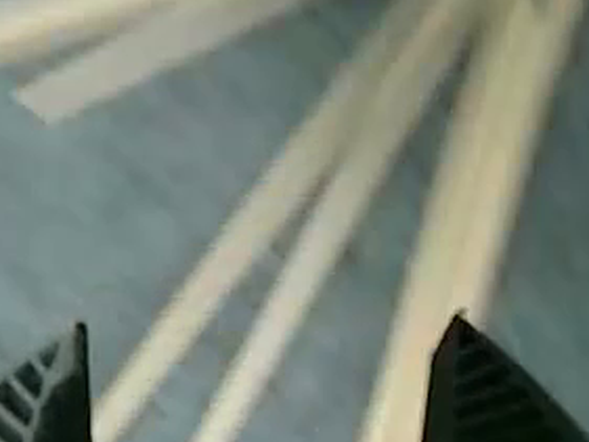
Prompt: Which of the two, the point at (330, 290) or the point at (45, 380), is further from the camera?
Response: the point at (330, 290)

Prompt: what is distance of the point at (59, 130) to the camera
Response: roughly 9.5 inches

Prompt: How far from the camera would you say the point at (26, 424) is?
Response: roughly 4.1 inches

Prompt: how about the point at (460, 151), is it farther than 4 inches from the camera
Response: yes

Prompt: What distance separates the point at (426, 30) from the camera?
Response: roughly 8.8 inches

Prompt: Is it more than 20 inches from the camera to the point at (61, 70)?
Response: no

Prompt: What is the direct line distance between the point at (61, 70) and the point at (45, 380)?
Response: roughly 5.6 inches

